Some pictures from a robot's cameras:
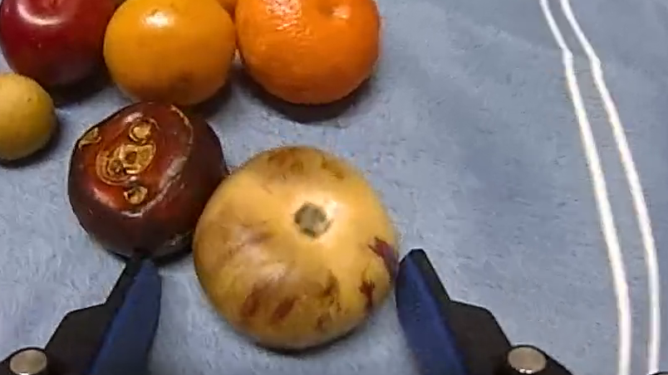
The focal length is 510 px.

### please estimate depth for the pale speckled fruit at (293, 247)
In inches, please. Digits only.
3.9

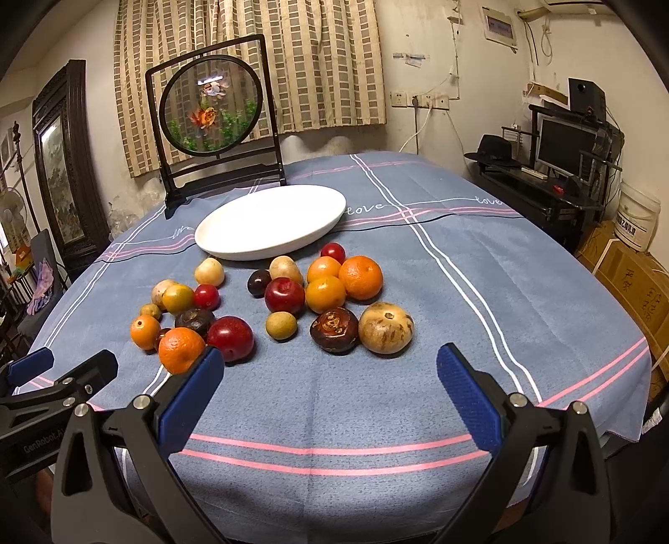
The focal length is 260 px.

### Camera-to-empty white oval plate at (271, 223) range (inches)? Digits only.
17.2

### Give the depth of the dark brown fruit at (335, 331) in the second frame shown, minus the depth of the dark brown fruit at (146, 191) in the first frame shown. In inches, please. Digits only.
3.6

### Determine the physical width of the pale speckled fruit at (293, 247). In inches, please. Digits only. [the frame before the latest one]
1.7

